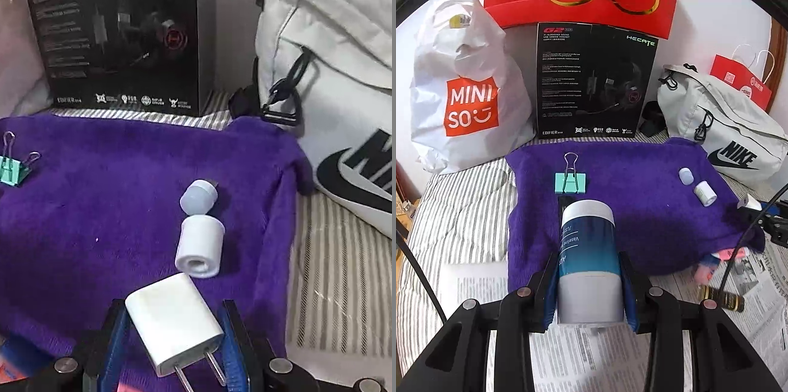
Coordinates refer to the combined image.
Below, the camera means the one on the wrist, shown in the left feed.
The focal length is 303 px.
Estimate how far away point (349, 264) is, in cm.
20.4
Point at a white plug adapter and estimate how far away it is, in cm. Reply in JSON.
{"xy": [175, 330], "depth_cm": 10.2}
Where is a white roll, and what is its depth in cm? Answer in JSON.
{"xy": [200, 251], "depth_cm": 18.2}
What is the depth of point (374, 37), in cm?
15.1
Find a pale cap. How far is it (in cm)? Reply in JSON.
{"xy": [199, 197], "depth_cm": 22.2}
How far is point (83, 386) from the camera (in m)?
0.07
